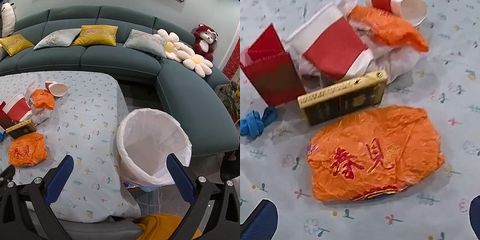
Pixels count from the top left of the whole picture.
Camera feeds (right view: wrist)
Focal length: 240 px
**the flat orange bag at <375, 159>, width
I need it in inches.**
Best guess: 4 inches.

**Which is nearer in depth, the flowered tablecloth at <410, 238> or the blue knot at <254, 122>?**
That would be the flowered tablecloth.

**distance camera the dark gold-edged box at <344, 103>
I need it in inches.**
Estimated at 10 inches.

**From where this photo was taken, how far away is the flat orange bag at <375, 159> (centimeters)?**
Estimated at 23 centimeters.

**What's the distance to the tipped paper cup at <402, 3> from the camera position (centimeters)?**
Close to 31 centimeters.

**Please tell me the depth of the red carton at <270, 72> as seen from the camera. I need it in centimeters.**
23 centimeters from the camera.

